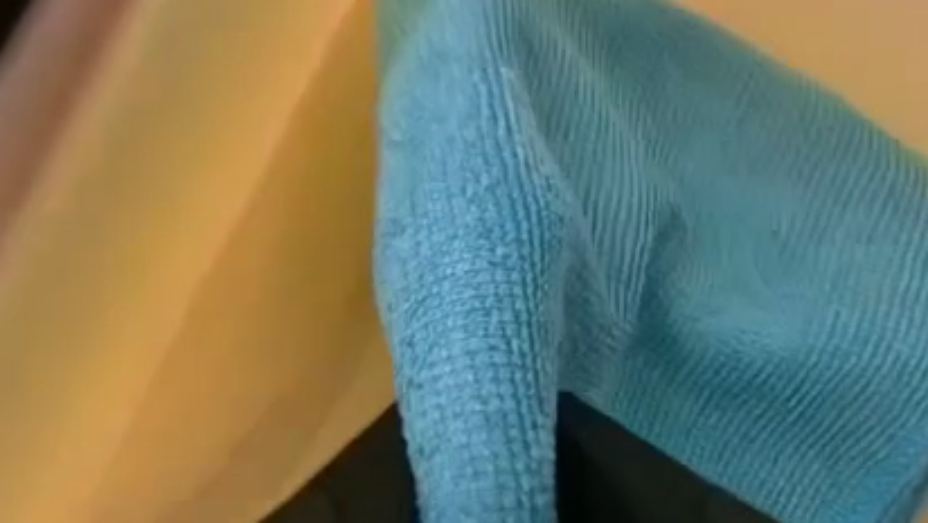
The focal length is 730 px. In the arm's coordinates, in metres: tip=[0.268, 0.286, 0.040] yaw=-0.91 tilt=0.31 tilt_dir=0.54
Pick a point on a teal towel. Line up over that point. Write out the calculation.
Teal towel: pixel (697, 273)
Spot straight below the gripper: (500, 426)
Gap right in the image ≈ 0.041 m
Gap up in the image ≈ 0.023 m
Image right, in the arm's axes = (cos(yaw), sin(yaw)) = (cos(-0.91), sin(-0.91)) = (0.614, -0.790)
Image up, in the arm's axes = (-sin(yaw), cos(yaw)) = (0.790, 0.614)
Move = gap right × image right + gap up × image up = 0.041 × (0.614, -0.790) + 0.023 × (0.790, 0.614) = (0.043, -0.018) m
Target = tip + move = (0.268, 0.286) + (0.043, -0.018) = (0.311, 0.268) m
Distance to move = √(0.043² + (-0.018)²) = 0.047 m
Lined up to begin with (within 0.02 m)? 0.047 ≥ 0.02, so no
